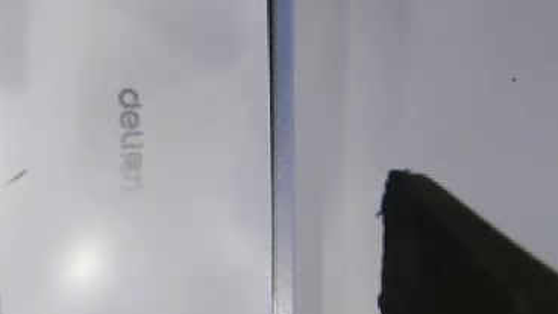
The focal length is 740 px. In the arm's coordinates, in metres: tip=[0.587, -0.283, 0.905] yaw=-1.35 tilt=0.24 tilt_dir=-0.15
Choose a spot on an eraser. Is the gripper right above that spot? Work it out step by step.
Eraser: at (120, 109)
Where the gripper would land: (157, 150)
Error right in the picture ≈ -0.007 m
Error up in the picture ≈ 0.009 m
Picture right, in the arm's axes = (cos(yaw), sin(yaw)) = (cos(-1.35), sin(-1.35)) = (0.219, -0.976)
Picture up, in the arm's axes = (-sin(yaw), cos(yaw)) = (0.976, 0.219)
Move = error right × picture right + error up × picture up = -0.007 × (0.219, -0.976) + 0.009 × (0.976, 0.219) = (0.007, 0.009) m
Goal = tip + move = (0.587, -0.283) + (0.007, 0.009) = (0.594, -0.274) m
Length of the move = √(0.007² + 0.009²) = 0.011 m
Lined up (within 0.02 m)? 0.011 < 0.02, so yes
